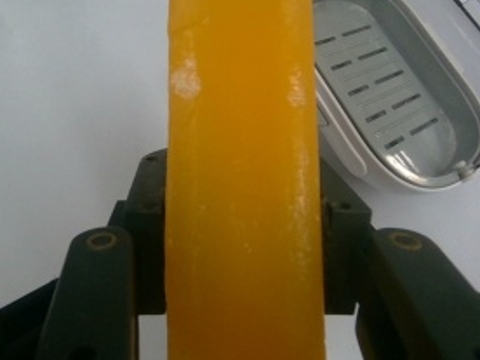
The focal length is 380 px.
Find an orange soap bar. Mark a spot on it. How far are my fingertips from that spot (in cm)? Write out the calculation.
Where the fingertips would meet: at (227, 180), depth ≈ 11.2 cm
Orange soap bar: at (242, 225), depth ≈ 7.2 cm
Forward = object depth - fingertip depth = 7.2 - 11.2 = -4.0 cm
Right of the fingertips ≈ 0.0 cm
Down from the fingertips ≈ 0.6 cm
Total distance = √(forward² + right² + down²) = √((-4.0)² + 0.0² + 0.6²) = 4.0 cm
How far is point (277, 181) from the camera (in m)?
0.072
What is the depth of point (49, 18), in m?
0.246
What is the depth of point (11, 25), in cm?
24.3
